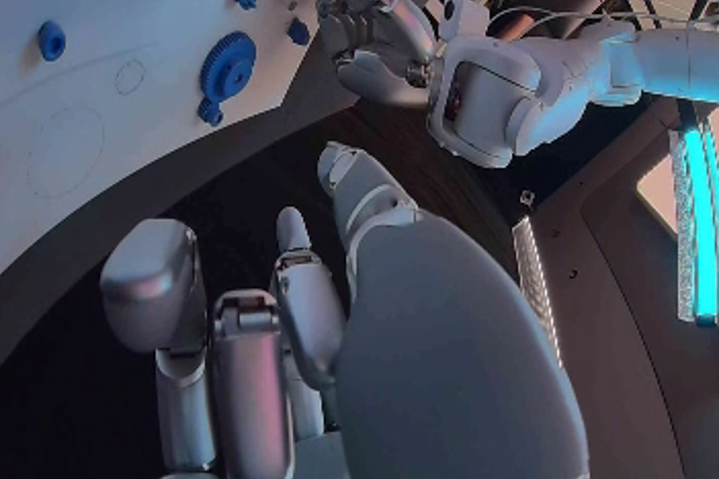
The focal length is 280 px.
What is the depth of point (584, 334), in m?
1.495
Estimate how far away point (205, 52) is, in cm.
19.2
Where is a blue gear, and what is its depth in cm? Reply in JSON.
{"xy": [230, 64], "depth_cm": 21.1}
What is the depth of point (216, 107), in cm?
24.2
